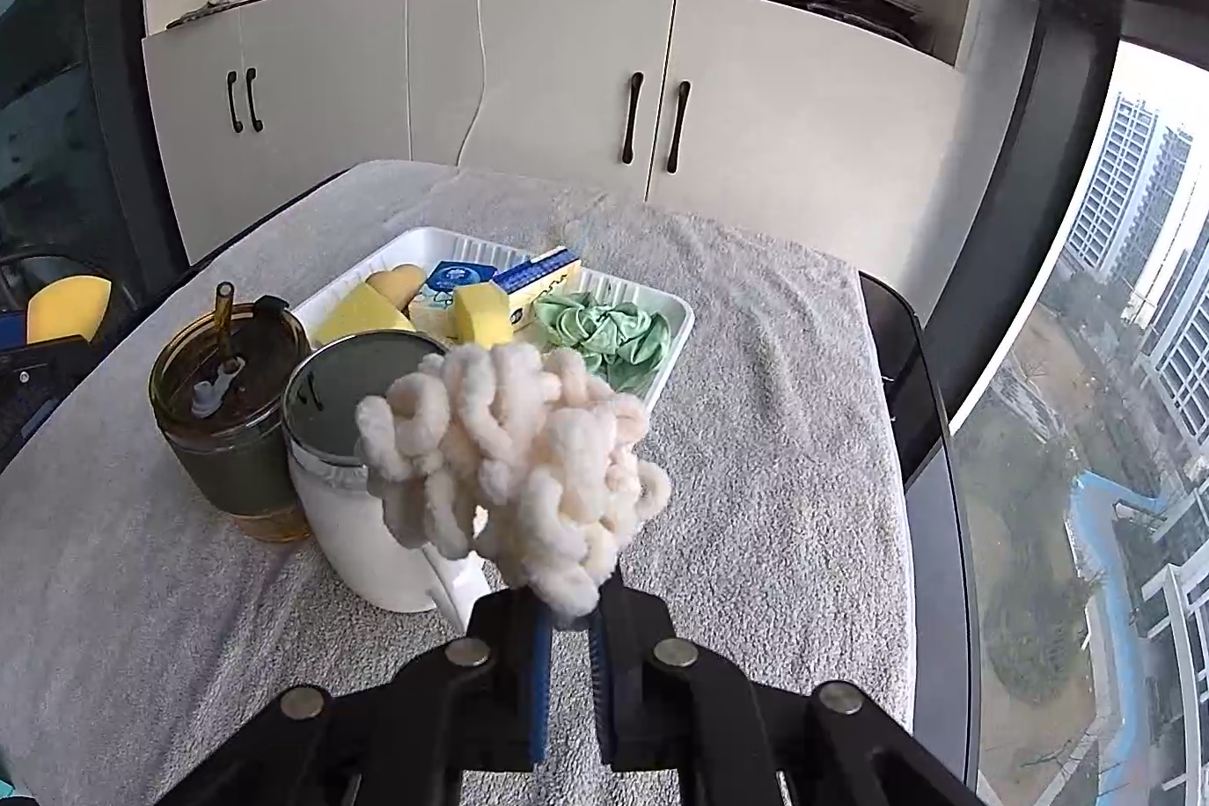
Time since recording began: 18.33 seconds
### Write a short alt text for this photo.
A black gripper holds a fluffy cream looped item above a table covered with a grey cloth.

### How wide is the cream looped scrunchie @ (x=509, y=443), for grasping purposes (centimetres)? Round it.
5 cm

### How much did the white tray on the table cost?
The photo doesn't show what the tray cost, so I can't tell.

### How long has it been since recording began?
18.33 seconds

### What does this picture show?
A gripper holds a fluffy cream bundle over a cloth-covered table with two cups and a white tray of small items, with pale cabinets behind and tall buildings outside the window.

